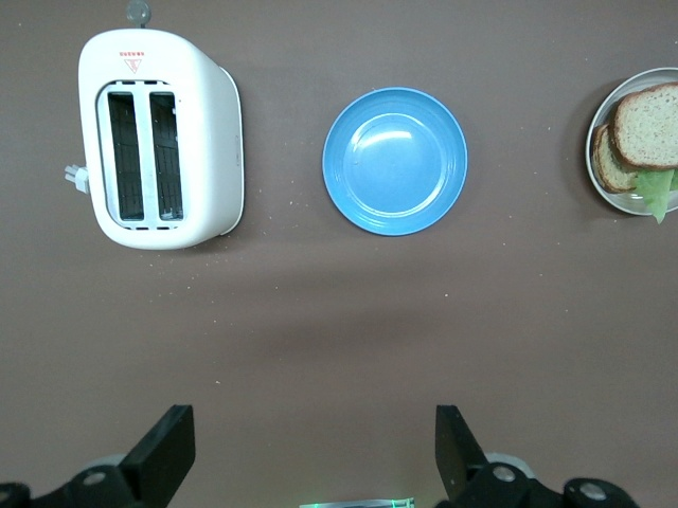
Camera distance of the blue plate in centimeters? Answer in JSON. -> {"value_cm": 58}
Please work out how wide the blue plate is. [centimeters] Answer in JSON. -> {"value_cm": 20}
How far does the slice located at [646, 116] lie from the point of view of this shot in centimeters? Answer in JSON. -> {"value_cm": 53}
